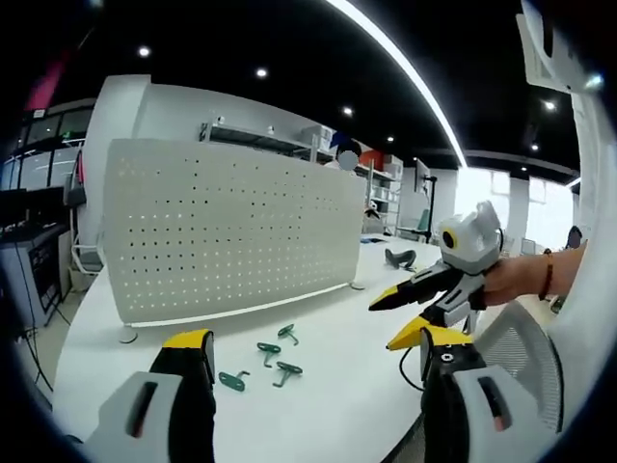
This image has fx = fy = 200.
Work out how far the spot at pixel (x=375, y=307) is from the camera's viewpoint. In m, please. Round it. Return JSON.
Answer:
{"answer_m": 0.26}
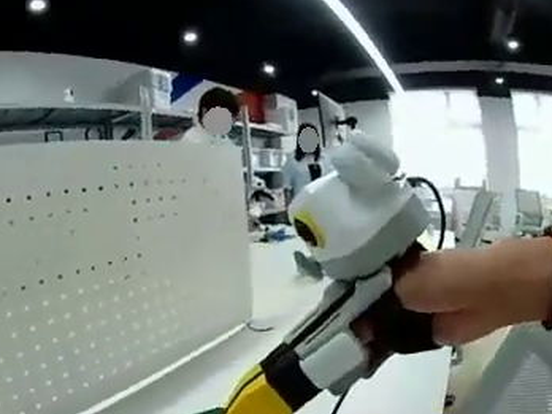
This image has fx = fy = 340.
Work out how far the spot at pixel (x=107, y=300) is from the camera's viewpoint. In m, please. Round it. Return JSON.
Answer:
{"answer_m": 0.40}
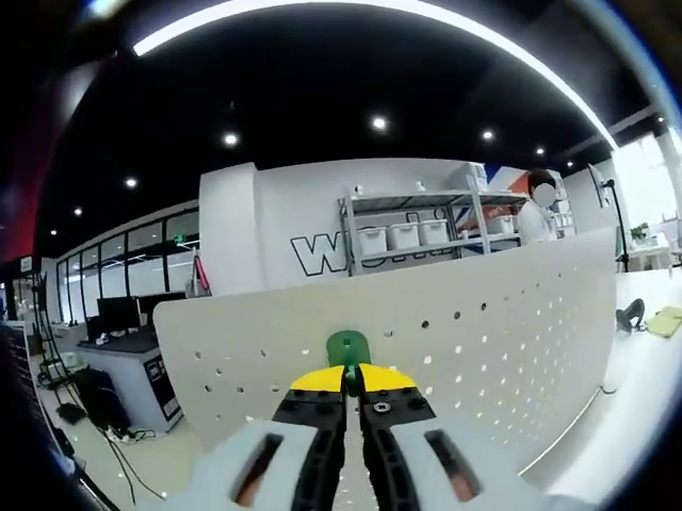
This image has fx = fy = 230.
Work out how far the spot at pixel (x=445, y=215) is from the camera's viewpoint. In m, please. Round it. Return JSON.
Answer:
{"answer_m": 2.84}
